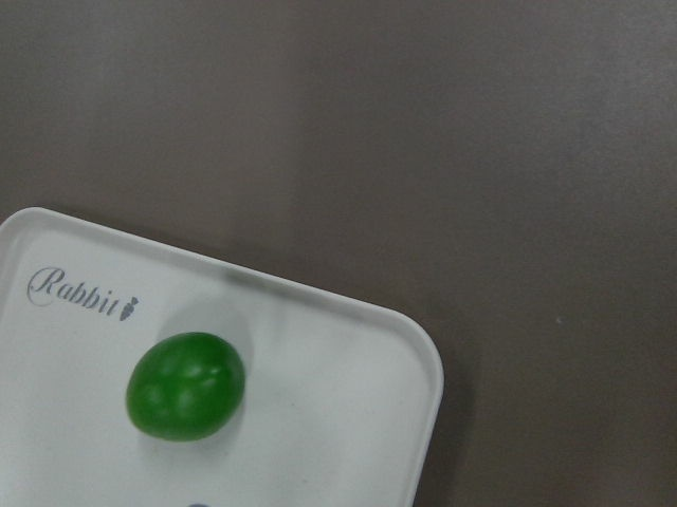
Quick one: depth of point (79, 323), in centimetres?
approx. 31.5 centimetres
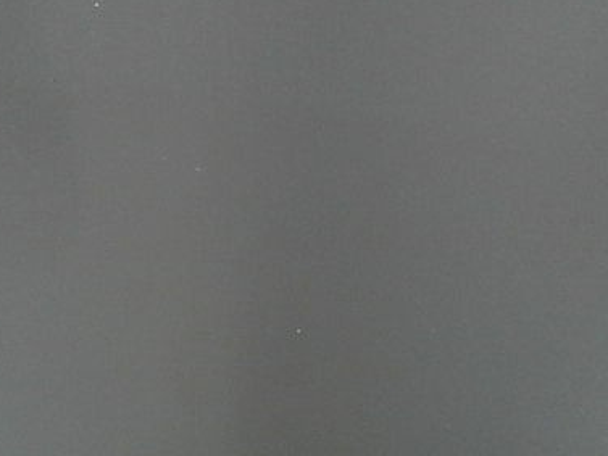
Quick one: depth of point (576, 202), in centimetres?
approx. 38.8 centimetres
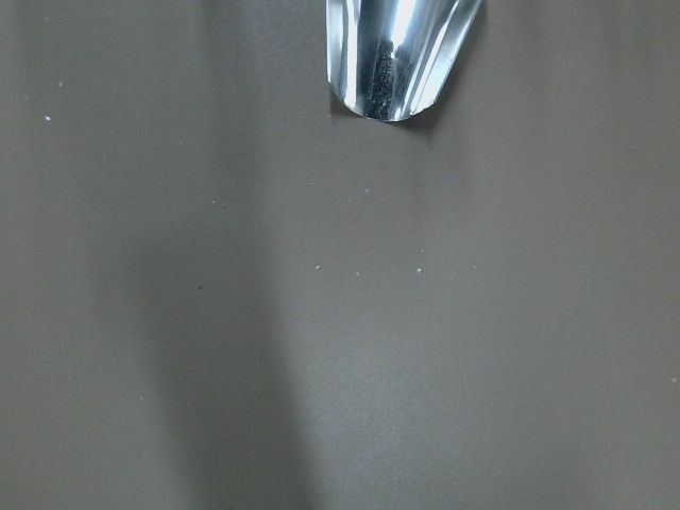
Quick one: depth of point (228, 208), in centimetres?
approx. 32.4 centimetres
